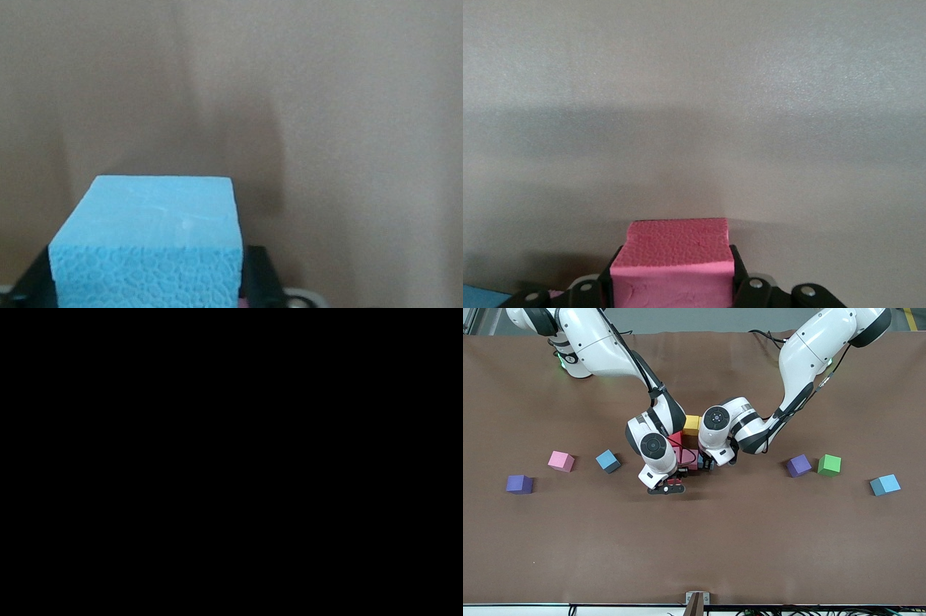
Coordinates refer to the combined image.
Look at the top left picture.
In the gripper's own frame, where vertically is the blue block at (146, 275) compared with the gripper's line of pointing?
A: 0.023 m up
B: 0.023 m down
A: 0.023 m up
